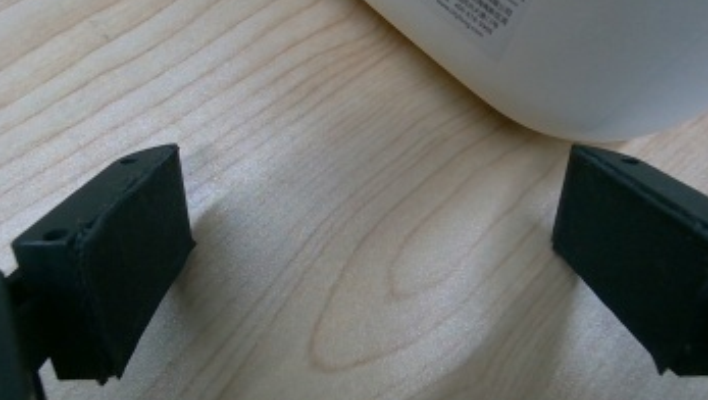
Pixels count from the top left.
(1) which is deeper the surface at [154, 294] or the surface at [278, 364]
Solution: The surface at [278, 364]
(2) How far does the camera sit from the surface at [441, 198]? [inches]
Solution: Around 4.6 in
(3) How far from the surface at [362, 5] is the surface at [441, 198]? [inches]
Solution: Around 2.6 in
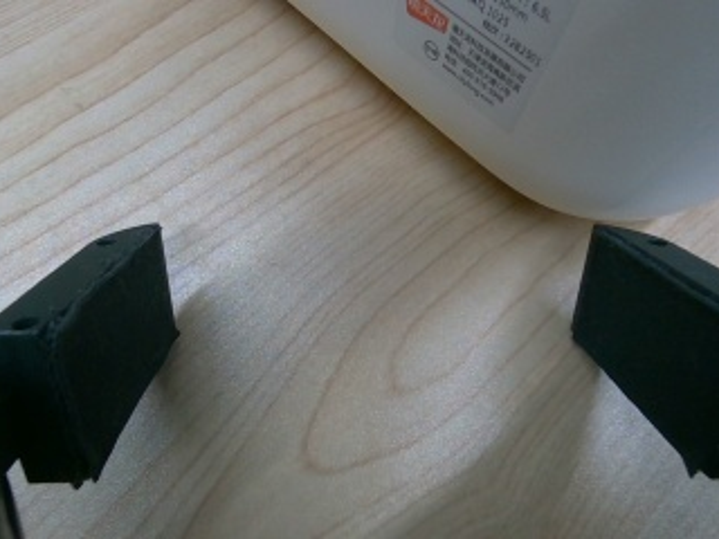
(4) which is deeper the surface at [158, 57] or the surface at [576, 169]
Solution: The surface at [158, 57]
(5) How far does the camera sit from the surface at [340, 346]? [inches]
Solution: Around 4.3 in
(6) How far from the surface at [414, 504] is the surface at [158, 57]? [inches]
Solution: Around 5.2 in
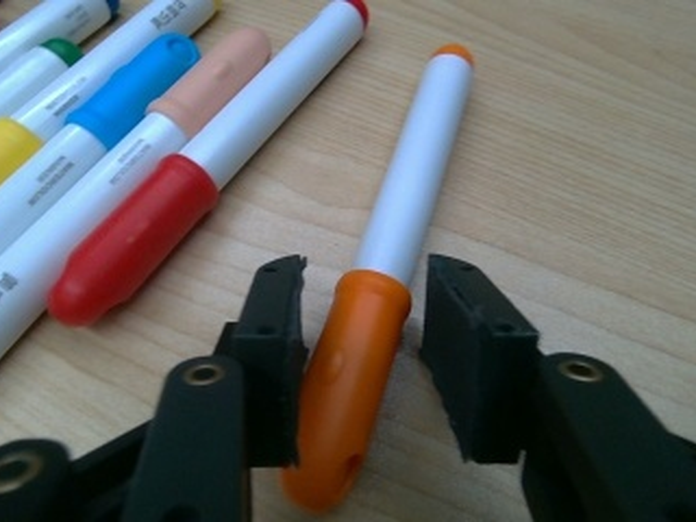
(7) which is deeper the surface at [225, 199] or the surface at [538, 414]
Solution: The surface at [225, 199]
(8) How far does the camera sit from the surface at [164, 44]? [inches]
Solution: Around 5.5 in
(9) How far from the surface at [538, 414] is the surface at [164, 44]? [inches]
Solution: Around 5.5 in
